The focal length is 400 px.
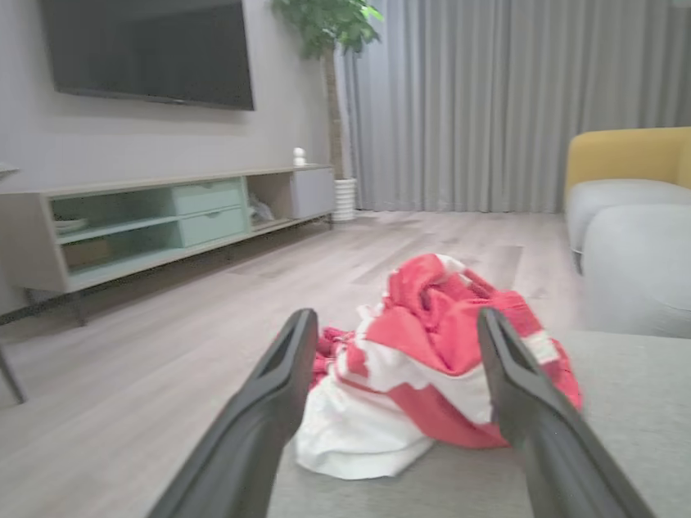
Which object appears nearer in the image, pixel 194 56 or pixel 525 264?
pixel 525 264

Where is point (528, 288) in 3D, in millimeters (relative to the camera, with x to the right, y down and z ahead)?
(792, 126, 1648)

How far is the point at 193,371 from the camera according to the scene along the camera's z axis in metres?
1.238

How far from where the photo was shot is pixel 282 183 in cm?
280.8

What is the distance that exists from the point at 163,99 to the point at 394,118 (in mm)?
2301

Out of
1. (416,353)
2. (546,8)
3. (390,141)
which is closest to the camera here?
(416,353)

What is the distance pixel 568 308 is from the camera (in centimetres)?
140.3

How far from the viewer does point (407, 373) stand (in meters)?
0.251

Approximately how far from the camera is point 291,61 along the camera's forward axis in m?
3.303

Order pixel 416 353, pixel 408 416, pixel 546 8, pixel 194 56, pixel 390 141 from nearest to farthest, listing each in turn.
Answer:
pixel 416 353, pixel 408 416, pixel 194 56, pixel 546 8, pixel 390 141

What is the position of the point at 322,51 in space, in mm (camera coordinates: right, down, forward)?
(-169, -1663, 3366)

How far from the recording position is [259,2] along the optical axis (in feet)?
9.672

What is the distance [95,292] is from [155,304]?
17.53 inches

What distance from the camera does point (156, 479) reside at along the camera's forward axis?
31.89 inches

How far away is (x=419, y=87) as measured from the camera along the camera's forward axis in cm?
378.1

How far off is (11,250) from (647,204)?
2489mm

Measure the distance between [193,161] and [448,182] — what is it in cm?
230.3

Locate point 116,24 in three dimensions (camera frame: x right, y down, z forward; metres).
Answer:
(-1.020, -1.050, 1.956)

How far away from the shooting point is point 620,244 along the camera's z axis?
96.1 centimetres

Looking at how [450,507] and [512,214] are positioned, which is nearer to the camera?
[450,507]

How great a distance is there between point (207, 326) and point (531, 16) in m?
3.481

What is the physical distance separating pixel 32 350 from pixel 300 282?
1.036 m

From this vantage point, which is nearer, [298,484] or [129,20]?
[298,484]
